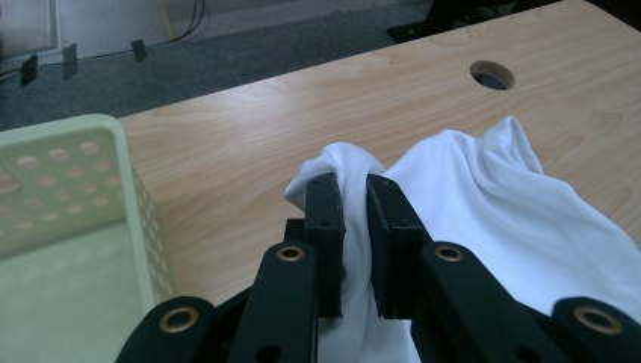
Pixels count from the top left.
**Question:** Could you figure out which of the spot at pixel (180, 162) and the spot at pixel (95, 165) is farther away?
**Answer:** The spot at pixel (180, 162) is more distant.

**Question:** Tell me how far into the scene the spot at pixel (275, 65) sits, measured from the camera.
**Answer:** It's roughly 134.8 centimeters from the lens.

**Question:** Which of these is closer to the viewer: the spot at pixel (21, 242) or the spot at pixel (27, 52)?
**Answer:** The spot at pixel (21, 242) is closest.

